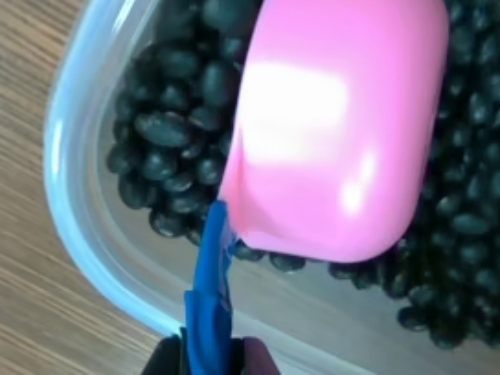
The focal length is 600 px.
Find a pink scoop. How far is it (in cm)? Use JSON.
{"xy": [342, 68], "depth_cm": 12.8}
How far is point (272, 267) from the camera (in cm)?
21.0
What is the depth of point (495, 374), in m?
0.23
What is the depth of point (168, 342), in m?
0.09
